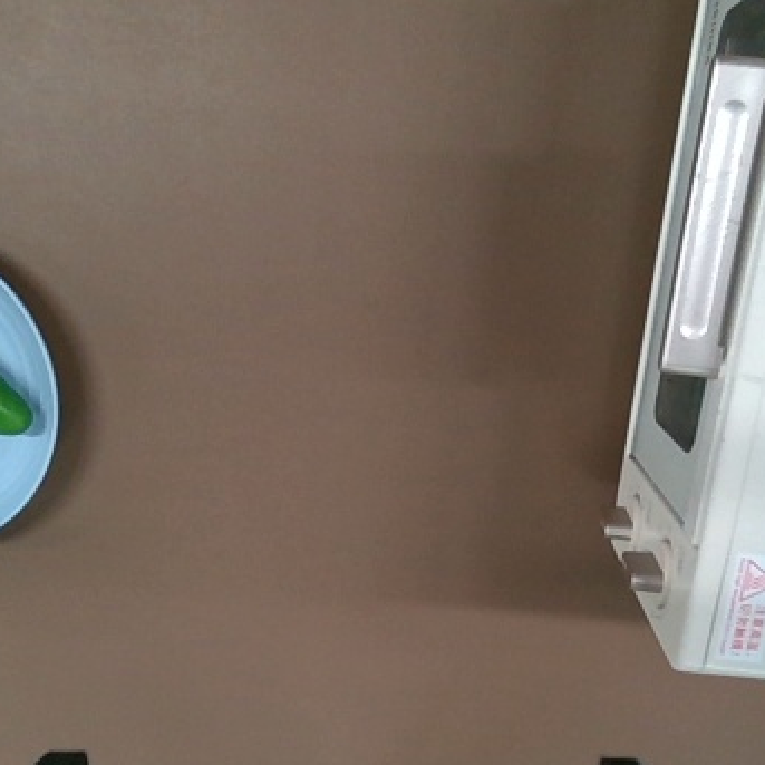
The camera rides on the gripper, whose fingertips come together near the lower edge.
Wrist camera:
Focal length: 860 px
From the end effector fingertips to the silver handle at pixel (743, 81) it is 32.4 centimeters.
